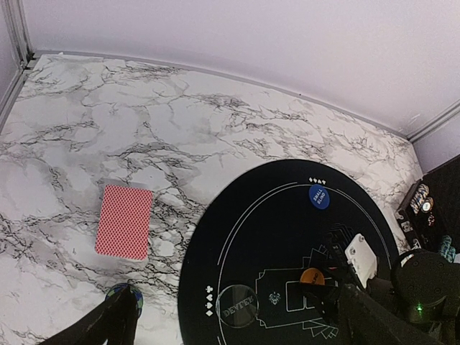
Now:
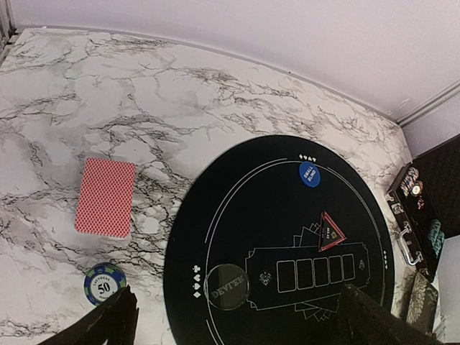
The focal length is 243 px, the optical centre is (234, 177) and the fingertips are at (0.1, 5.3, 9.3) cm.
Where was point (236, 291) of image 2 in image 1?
[246, 310]
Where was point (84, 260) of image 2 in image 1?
[103, 280]
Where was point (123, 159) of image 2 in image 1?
[140, 186]
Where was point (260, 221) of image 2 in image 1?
[270, 243]
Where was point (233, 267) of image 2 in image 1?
[244, 288]
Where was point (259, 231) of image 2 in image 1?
[269, 254]
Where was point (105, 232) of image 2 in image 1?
[123, 255]
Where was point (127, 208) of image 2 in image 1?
[144, 232]
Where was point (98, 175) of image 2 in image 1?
[116, 201]
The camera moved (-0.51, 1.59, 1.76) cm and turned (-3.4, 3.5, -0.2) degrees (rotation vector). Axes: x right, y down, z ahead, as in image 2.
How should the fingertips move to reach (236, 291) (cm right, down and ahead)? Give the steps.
Match in image 1: (246, 310)
Lens distortion: too large to triangulate
Depth by eye ≈ 28.8 cm
Right of the camera ≈ 0.3 cm
Down from the camera ≈ 14.6 cm
Offset = (right, down, depth) - fingertips = (0.3, 14.6, 28.8) - (0.1, 5.3, 9.3) = (0.2, 9.3, 19.5) cm
Would closing now pinch that exact spot? no
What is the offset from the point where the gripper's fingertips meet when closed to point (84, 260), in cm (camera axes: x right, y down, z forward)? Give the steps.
Match in image 1: (103, 280)
Lens distortion: too large to triangulate
Depth by eye ≈ 23.0 cm
Right of the camera ≈ -17.1 cm
Down from the camera ≈ 9.5 cm
Offset = (right, down, depth) - fingertips = (-17.1, 9.5, 23.0) - (0.1, 5.3, 9.3) = (-17.2, 4.2, 13.7) cm
Would closing now pinch that exact spot? no
